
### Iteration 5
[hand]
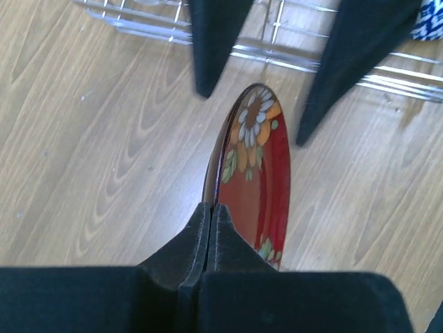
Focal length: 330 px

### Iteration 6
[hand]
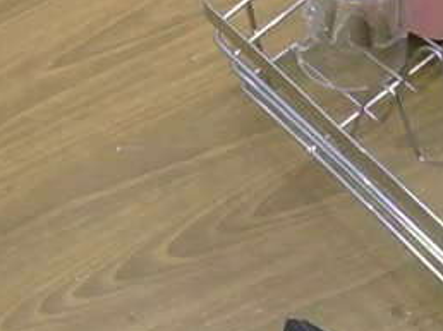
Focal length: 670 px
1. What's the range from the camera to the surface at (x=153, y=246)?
411 mm.
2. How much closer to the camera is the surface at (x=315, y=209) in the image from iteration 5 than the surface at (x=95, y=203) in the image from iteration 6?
58 mm.
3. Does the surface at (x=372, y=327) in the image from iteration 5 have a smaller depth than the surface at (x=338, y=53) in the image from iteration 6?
Yes.
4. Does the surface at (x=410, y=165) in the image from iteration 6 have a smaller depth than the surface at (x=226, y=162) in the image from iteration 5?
No.
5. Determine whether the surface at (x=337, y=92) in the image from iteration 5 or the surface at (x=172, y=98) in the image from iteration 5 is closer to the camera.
The surface at (x=337, y=92) in the image from iteration 5.
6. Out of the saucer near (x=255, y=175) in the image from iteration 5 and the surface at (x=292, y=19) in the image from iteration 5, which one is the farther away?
The surface at (x=292, y=19) in the image from iteration 5.
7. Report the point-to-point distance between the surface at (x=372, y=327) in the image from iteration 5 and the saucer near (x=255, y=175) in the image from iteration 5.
191 mm.
